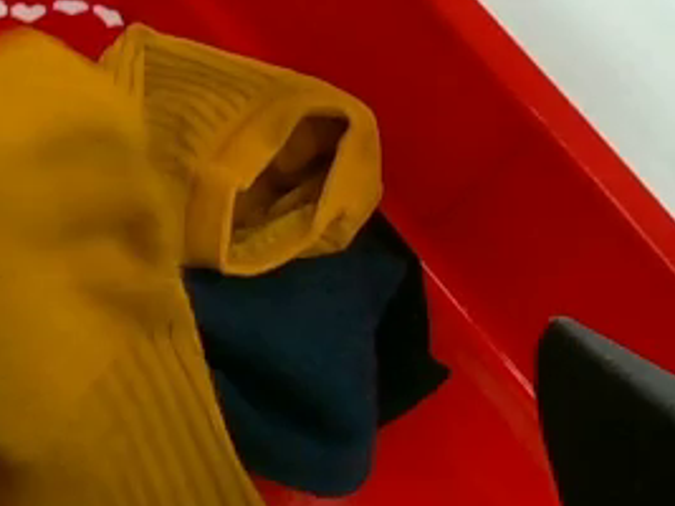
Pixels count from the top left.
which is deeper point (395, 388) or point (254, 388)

point (395, 388)

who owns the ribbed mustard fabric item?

Can't tell who owns it from a photo.

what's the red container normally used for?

Holding or carrying items

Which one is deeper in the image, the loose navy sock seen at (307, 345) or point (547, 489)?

point (547, 489)

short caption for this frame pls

Mustard and navy socks in a red tray

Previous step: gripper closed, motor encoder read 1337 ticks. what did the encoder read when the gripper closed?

1337 ticks

